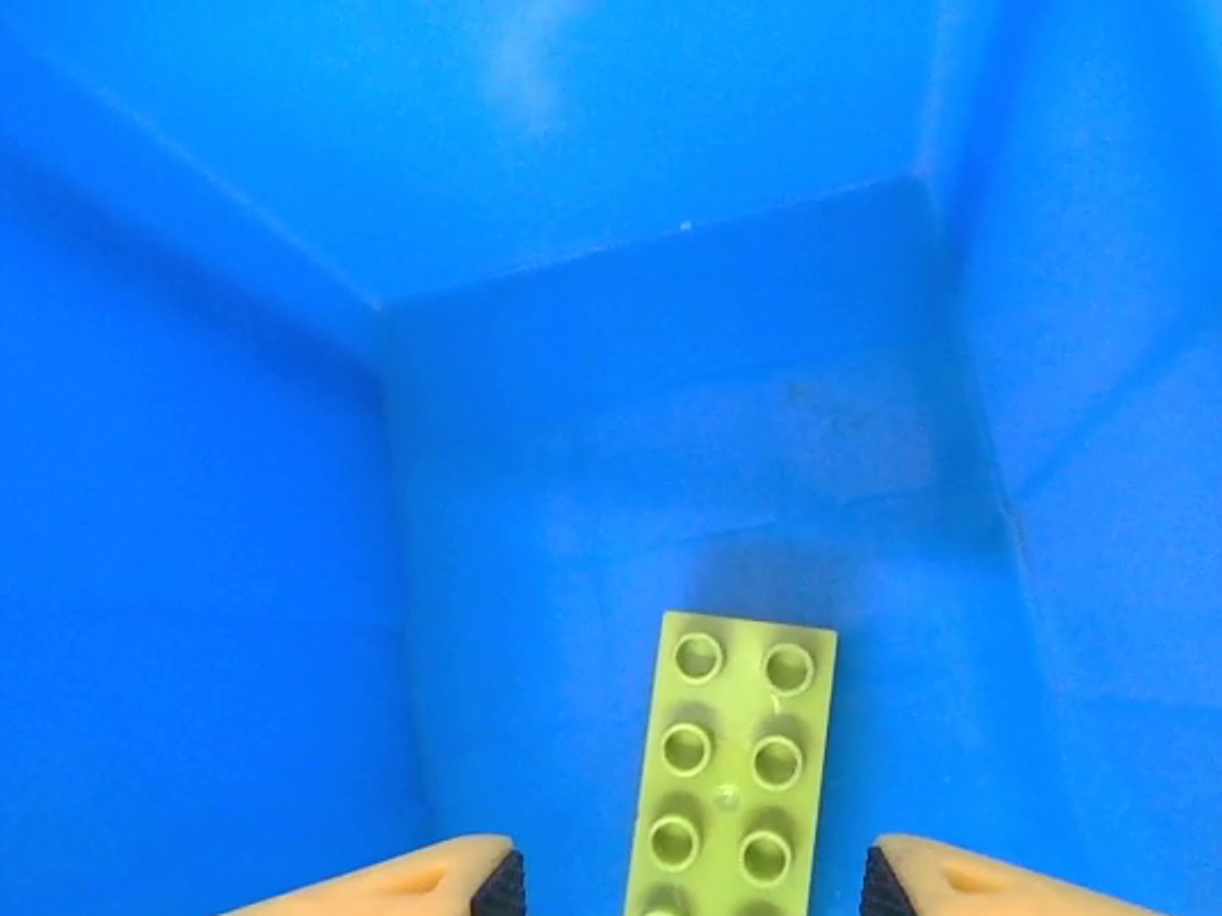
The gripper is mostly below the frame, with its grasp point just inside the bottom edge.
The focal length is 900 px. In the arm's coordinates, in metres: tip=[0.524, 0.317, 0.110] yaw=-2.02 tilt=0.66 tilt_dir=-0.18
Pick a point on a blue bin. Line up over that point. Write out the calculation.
Blue bin: pixel (419, 343)
Where the gripper would land: (768, 805)
Offset right in the image: about -0.079 m
Offset up in the image: about 0.097 m
Image right, in the arm's axes = (cos(yaw), sin(yaw)) = (cos(-2.02), sin(-2.02)) = (-0.434, -0.901)
Image up, in the arm's axes = (-sin(yaw), cos(yaw)) = (0.901, -0.434)
Move = offset right * image right + offset up * image up = -0.079 * (-0.434, -0.901) + 0.097 * (0.901, -0.434) = (0.122, 0.029) m
New position = tip + move = (0.524, 0.317) + (0.122, 0.029) = (0.646, 0.346) m
Distance to move = sqrt(0.122^2 + 0.029^2) = 0.125 m
Lined up to begin with (within 0.02 m)? 0.125 >= 0.02, so no
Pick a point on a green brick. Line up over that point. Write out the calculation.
Green brick: pixel (722, 844)
Where the gripper would land: (768, 805)
Offset right in the image: about -0.009 m
Offset up in the image: about -0.007 m
Image right, in the arm's axes = (cos(yaw), sin(yaw)) = (cos(-2.02), sin(-2.02)) = (-0.434, -0.901)
Image up, in the arm's axes = (-sin(yaw), cos(yaw)) = (0.901, -0.434)
Move = offset right * image right + offset up * image up = -0.009 * (-0.434, -0.901) + (-0.007) * (0.901, -0.434) = (-0.002, 0.011) m
New position = tip + move = (0.524, 0.317) + (-0.002, 0.011) = (0.522, 0.328) m
Distance to move = sqrt((-0.002)^2 + 0.011^2) = 0.011 m
Lined up to begin with (within 0.02 m)? 0.011 < 0.02, so yes
